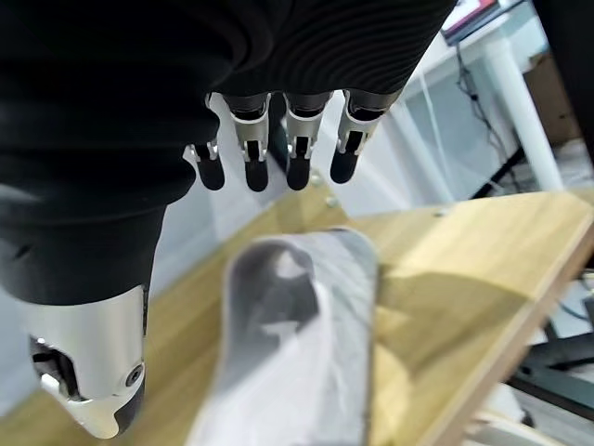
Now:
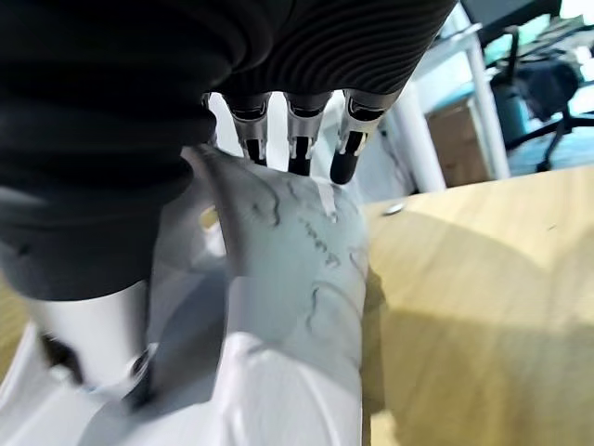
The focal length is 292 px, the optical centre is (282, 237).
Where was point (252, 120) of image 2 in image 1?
on the gripper
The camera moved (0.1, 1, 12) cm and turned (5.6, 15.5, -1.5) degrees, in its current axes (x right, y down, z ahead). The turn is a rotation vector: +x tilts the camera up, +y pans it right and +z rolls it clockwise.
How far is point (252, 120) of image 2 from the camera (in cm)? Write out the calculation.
Match in image 1: it moves with the camera, so can't triangulate
Estimated depth ≈ 12.3 cm
